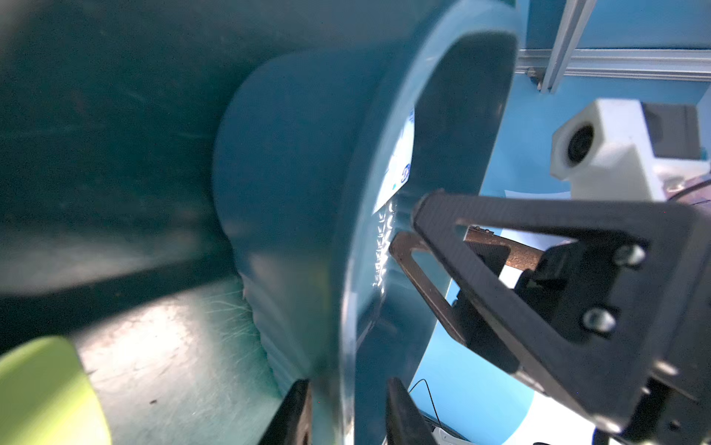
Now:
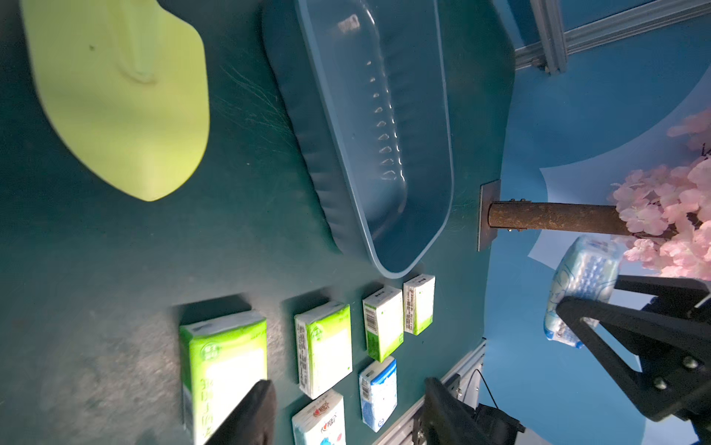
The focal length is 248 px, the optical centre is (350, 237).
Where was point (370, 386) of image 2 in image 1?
out of view
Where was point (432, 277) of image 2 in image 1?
hidden
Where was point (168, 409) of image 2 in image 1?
out of view
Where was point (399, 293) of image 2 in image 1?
hidden
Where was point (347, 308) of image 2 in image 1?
out of view
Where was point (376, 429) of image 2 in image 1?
out of view
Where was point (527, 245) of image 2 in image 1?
hidden
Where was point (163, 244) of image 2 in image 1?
out of view
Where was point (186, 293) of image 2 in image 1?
out of view
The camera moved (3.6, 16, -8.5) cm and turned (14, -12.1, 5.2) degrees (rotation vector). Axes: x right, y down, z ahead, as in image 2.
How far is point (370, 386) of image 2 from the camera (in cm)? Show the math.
Same point in image 1: out of view, so can't triangulate
Depth ~ 30.9 cm
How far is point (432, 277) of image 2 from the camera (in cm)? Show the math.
Same point in image 1: hidden, so can't triangulate
Depth ~ 37.9 cm
